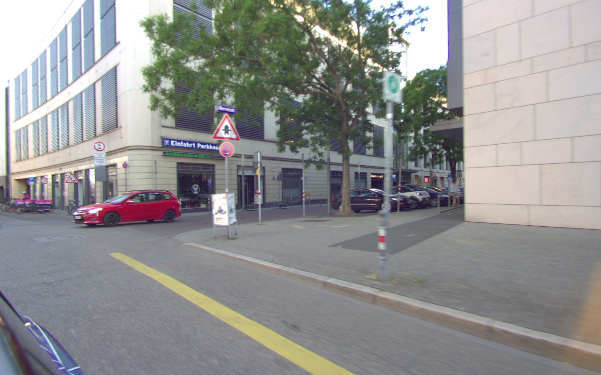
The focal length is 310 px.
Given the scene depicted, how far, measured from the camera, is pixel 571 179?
27.0 ft

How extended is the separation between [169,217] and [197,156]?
25.9ft

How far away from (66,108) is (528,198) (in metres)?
34.9

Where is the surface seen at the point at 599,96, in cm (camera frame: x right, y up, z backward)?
(760, 219, -782)

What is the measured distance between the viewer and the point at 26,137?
38416mm

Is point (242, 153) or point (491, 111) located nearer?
point (491, 111)

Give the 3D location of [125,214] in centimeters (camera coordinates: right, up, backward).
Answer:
(-721, -117, -1318)

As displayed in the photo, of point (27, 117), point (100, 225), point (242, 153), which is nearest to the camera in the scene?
point (100, 225)

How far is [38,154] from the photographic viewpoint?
35.1 meters

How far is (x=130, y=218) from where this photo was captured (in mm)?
14962

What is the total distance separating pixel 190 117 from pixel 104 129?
655 centimetres

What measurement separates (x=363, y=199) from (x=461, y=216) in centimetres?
799

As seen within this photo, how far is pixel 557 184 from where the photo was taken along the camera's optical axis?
27.7ft

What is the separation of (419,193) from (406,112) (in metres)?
5.40

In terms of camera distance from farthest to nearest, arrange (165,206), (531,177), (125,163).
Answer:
(125,163) → (165,206) → (531,177)

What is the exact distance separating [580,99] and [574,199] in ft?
8.29

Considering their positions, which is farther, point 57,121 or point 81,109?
point 57,121

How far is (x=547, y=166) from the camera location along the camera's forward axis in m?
8.58

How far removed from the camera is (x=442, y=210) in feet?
38.7

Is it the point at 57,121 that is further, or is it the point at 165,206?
the point at 57,121

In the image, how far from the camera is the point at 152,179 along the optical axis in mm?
19579

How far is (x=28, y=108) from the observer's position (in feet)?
124

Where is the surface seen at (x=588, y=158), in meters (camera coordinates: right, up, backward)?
(7.47, 0.69, -7.97)
